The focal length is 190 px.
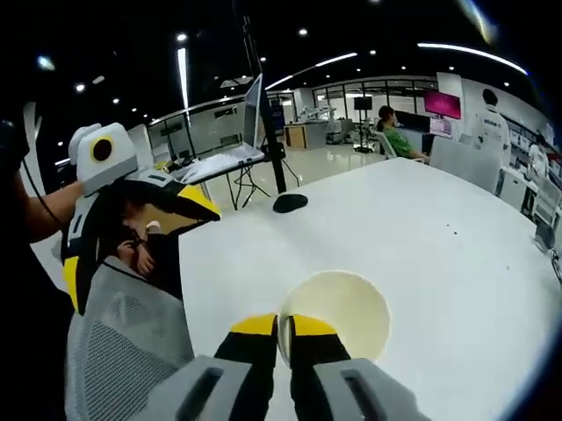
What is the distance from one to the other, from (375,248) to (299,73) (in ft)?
19.406

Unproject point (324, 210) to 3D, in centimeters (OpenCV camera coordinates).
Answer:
(11.9, -3.9, 49.8)

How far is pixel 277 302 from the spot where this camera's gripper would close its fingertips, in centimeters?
16.8

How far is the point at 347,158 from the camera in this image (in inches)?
143.72

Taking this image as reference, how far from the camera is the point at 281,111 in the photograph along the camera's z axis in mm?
5346

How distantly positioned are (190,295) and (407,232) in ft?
1.586

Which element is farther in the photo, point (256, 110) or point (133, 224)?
point (256, 110)

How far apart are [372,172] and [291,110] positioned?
5982mm

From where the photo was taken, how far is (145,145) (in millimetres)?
4260

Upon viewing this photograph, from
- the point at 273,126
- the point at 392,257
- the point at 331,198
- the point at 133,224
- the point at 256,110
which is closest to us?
the point at 133,224

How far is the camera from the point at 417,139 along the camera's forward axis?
112.91 inches

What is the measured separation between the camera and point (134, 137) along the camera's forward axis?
12.859ft

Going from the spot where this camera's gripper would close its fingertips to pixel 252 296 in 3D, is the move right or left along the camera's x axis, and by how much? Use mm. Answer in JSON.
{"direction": "left", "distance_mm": 60}

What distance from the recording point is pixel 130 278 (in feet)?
0.716

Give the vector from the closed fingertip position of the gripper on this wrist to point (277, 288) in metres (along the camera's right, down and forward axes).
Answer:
(-0.017, 0.055, 0.175)

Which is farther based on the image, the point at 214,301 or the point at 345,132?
the point at 345,132

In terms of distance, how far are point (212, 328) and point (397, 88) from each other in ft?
19.532

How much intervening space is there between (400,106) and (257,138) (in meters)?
5.400

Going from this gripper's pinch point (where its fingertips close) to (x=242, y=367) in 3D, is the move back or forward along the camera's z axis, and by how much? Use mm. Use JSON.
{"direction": "back", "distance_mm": 78}

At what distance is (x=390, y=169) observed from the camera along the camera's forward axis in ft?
2.399

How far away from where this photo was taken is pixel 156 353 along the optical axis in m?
0.171

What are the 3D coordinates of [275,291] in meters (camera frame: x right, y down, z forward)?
(-0.010, 0.114, 0.298)

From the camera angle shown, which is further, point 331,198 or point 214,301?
point 331,198

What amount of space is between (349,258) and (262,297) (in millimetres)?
175

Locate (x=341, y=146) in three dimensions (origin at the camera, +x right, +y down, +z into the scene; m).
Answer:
(1.728, -2.264, 4.804)

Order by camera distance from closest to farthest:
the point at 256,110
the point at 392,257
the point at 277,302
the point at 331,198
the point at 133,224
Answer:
the point at 133,224 < the point at 277,302 < the point at 392,257 < the point at 256,110 < the point at 331,198

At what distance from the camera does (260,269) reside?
34.7cm
